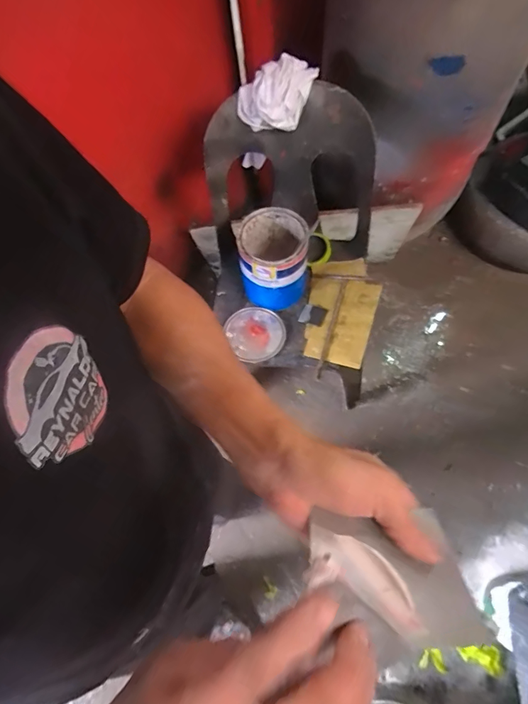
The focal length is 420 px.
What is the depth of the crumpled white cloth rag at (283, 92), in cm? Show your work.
Endpoints: (288, 54), (256, 132)
Physical size ≈ 17.6 cm
Apparent size = √((288 − 256)² + (132 − 54)²) = 84 px
Depth = focal length × physical size / apparent size = 420 × 17.6 / 84 = 88.0 cm
